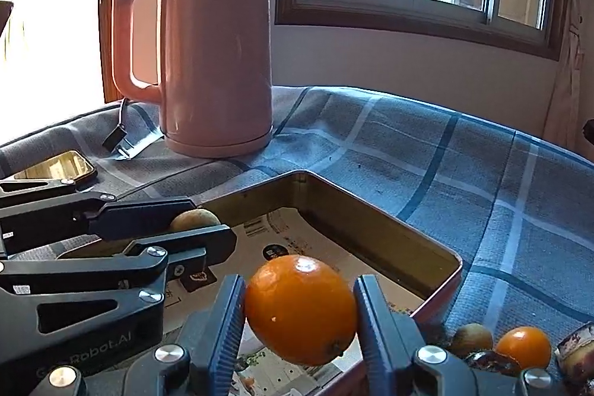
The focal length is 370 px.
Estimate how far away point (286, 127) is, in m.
0.47
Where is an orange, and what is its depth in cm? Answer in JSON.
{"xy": [299, 318], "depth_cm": 10.1}
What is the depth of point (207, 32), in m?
0.35
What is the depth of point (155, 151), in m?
0.41
